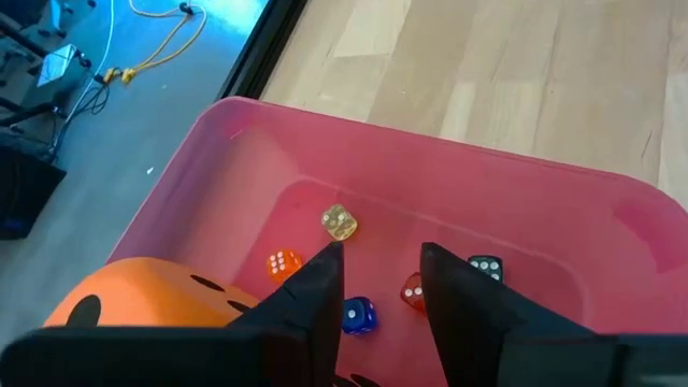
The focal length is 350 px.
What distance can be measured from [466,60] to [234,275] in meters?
0.194

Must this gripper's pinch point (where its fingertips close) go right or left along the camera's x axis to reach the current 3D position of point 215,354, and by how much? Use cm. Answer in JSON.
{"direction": "left", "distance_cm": 2.4}

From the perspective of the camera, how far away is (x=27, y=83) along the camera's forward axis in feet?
8.584

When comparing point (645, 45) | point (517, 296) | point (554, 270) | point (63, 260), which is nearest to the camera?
point (517, 296)

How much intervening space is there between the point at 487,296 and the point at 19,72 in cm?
394.1

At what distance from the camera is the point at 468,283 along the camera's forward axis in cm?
7.7

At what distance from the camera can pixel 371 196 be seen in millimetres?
192

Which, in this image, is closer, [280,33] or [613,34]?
[613,34]

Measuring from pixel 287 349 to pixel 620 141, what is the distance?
18.4cm

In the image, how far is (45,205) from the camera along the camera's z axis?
2.040 meters

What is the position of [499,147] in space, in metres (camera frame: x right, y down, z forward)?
(0.080, -0.026, 0.183)

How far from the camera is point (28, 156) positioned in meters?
1.969

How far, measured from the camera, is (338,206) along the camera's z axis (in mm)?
190

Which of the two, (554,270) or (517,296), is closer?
(517,296)

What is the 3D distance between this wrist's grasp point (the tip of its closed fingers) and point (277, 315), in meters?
0.052

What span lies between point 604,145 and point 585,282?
0.069 m

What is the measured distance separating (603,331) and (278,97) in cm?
24.1

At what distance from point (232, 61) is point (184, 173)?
6.280 feet

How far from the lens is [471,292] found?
2.84 inches

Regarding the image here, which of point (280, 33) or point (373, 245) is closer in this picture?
point (373, 245)

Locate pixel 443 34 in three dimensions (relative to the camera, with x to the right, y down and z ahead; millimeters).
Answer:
(64, -108, 231)

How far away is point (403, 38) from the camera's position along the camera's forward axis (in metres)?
0.244

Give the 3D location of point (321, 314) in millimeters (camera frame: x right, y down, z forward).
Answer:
(-5, 23, 68)

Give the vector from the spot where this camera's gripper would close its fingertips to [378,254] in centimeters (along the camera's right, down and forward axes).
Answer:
(0.6, 1.1, 7.1)

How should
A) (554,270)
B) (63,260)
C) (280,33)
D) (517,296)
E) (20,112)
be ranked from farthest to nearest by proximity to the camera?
(20,112), (63,260), (280,33), (554,270), (517,296)

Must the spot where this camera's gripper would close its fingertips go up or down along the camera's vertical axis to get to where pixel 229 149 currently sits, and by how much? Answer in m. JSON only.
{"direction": "up", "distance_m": 0.045}

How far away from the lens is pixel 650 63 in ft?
0.558
